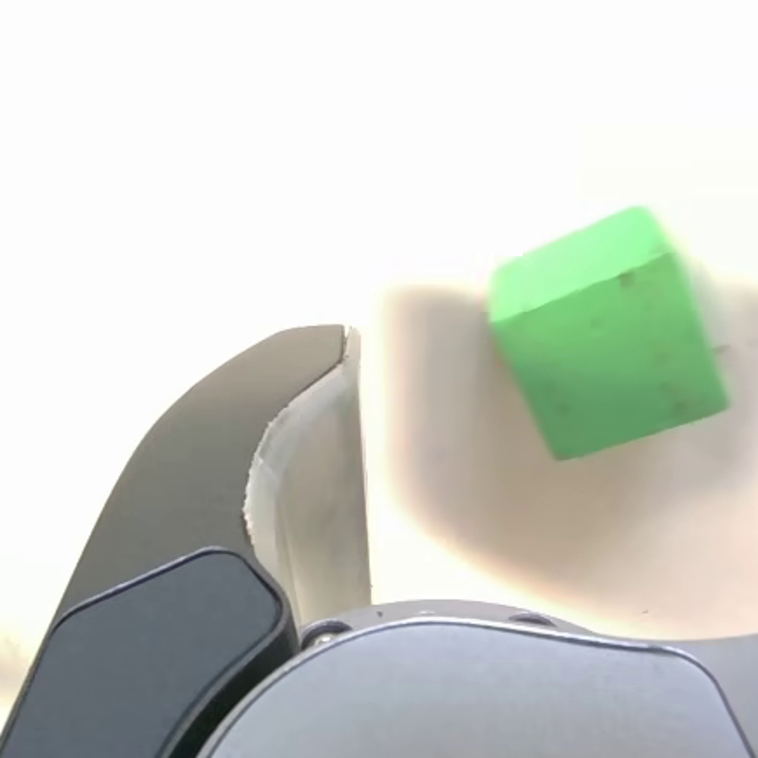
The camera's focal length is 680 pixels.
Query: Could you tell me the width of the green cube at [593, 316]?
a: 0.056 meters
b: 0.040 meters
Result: b
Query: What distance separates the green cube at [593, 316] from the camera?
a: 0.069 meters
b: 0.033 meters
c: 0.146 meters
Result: c
